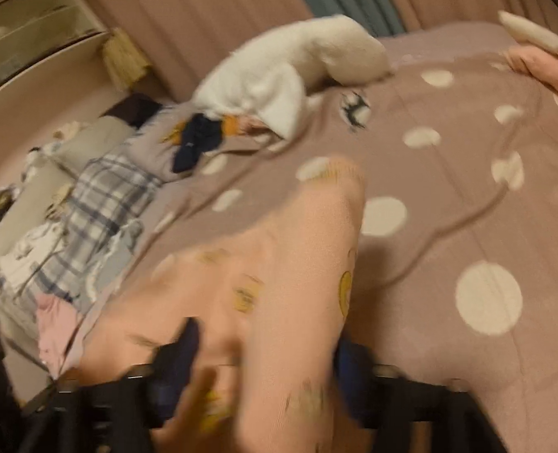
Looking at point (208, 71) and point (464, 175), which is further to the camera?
point (208, 71)

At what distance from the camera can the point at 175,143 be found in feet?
2.744

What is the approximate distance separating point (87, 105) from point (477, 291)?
1.740m

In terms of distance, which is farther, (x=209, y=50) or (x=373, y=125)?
(x=209, y=50)

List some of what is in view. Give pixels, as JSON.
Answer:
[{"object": "garment", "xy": [289, 262]}]

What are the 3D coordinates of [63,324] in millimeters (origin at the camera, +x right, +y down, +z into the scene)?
(-558, 235, 450)

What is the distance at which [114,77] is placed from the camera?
3.813 ft

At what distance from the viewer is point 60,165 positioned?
87.2cm

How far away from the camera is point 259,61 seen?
0.488 meters

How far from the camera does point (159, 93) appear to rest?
4.462 ft

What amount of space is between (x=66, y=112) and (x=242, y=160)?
1.281 meters

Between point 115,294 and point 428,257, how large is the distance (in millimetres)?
574

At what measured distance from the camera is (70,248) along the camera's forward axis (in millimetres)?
581

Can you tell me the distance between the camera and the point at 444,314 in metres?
0.162

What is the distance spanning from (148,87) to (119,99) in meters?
0.205

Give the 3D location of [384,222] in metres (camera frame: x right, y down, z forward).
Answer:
(0.117, -0.007, 0.267)

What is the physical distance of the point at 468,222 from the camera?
204 millimetres

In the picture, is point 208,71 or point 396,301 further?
point 208,71
